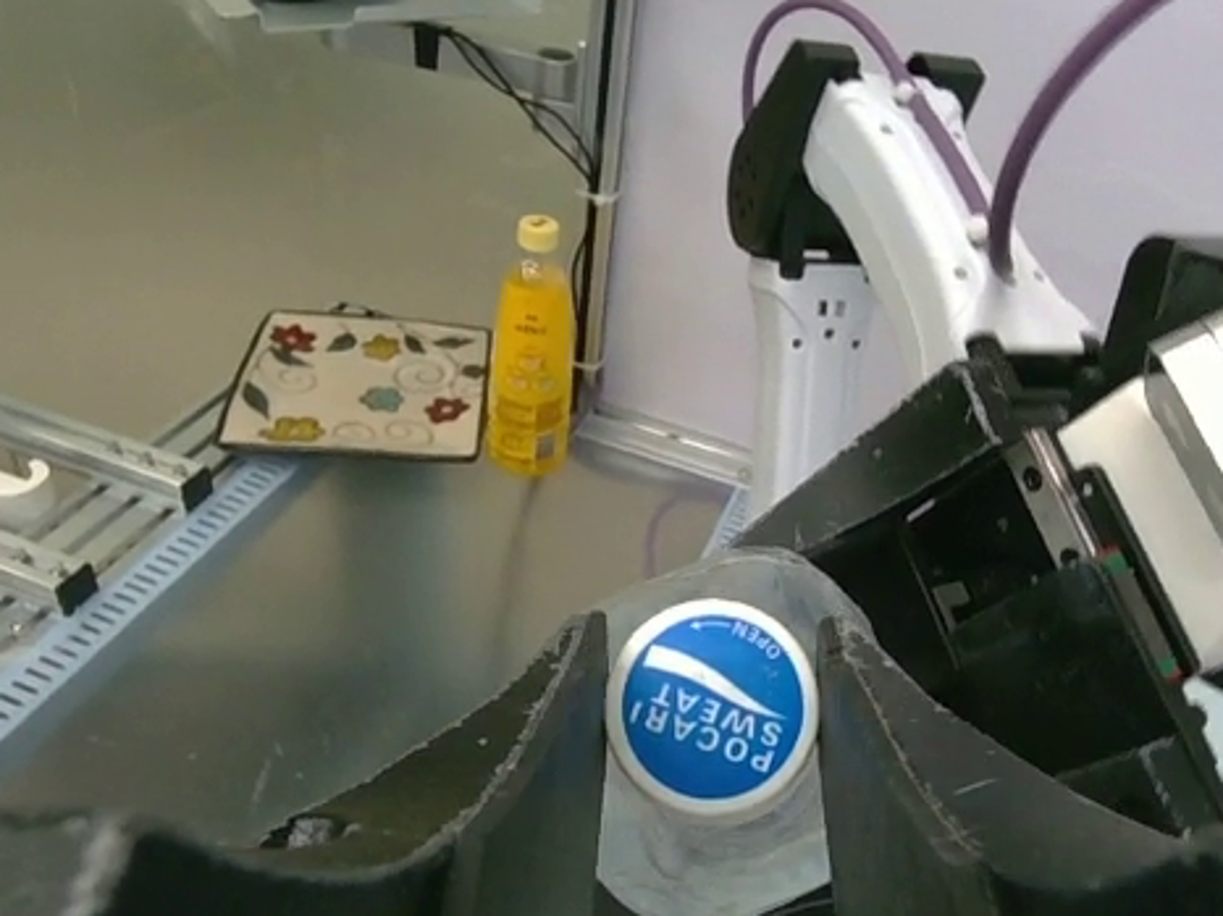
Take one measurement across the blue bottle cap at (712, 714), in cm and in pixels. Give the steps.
Physical size ≈ 2.8 cm
Edge pixels: (712, 599), (712, 814)
Size in pixels = 814 - 599 = 215 px
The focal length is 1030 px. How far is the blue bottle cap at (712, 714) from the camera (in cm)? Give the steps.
Distance from the camera = focal length · physical size / size in pixels = 1030 · 2.8 / 215 = 13.4 cm
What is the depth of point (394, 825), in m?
0.075
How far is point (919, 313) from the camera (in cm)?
40.0
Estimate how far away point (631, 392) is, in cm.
97.0
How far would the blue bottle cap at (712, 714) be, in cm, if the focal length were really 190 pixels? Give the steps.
Distance from the camera = focal length · physical size / size in pixels = 190 · 2.8 / 215 = 2.5 cm
